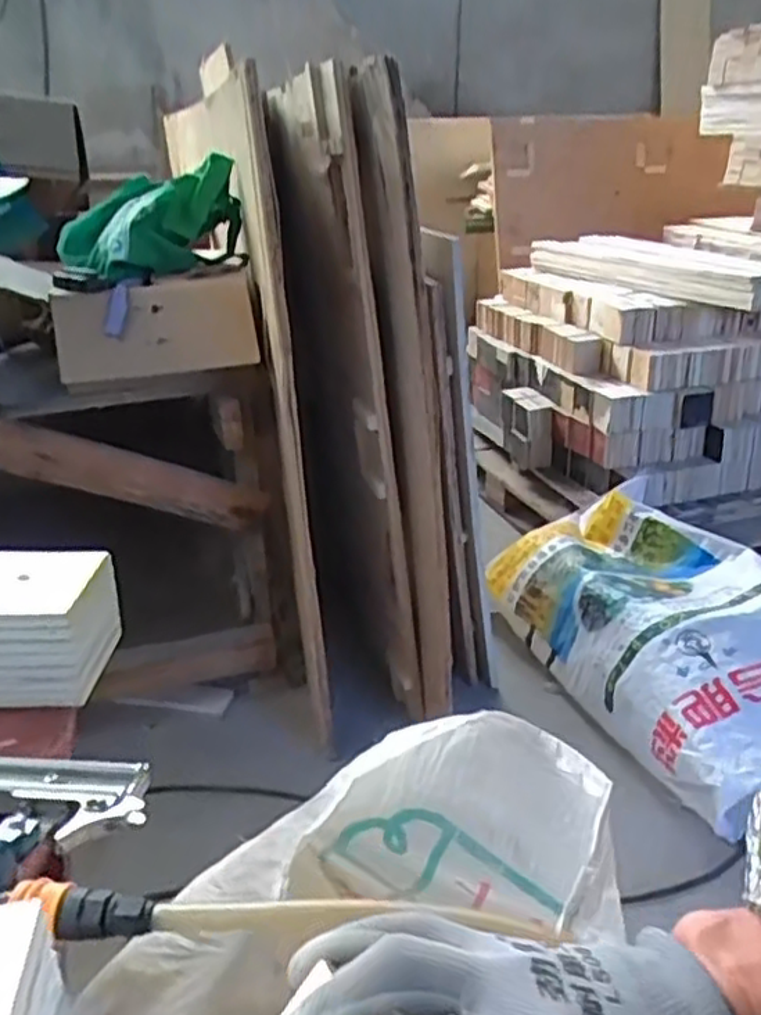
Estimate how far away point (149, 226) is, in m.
1.20
